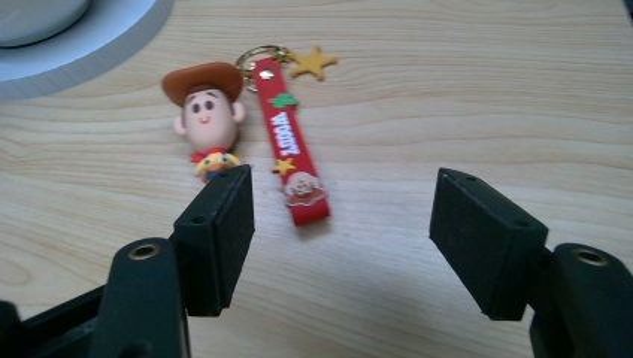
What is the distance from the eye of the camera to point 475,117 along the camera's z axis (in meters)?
0.168

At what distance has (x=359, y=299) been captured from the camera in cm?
12.6

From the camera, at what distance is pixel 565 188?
0.143 meters

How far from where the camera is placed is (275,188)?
0.511 feet

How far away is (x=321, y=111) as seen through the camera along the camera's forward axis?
17.9 cm

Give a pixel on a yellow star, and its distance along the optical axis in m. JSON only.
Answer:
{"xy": [312, 63], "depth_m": 0.198}

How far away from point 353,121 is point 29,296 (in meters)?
0.168

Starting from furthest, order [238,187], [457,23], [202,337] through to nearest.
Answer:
1. [457,23]
2. [202,337]
3. [238,187]

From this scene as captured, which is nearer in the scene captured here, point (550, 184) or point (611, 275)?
point (611, 275)

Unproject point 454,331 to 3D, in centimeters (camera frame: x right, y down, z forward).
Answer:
(5.0, 5.6, 11.7)

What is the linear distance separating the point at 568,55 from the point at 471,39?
0.175ft

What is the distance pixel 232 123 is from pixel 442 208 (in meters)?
0.108

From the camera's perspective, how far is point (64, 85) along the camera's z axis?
0.208 meters

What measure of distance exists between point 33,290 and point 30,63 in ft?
0.494

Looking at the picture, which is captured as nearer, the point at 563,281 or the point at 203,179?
the point at 563,281

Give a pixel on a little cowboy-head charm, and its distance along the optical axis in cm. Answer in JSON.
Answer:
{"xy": [208, 112], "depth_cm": 15.5}

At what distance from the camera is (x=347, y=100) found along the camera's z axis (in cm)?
18.1

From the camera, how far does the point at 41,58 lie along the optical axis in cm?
20.7

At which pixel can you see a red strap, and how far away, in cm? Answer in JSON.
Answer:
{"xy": [294, 149], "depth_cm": 15.5}

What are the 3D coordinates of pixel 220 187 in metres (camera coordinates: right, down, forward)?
(-0.025, 0.002, 0.085)
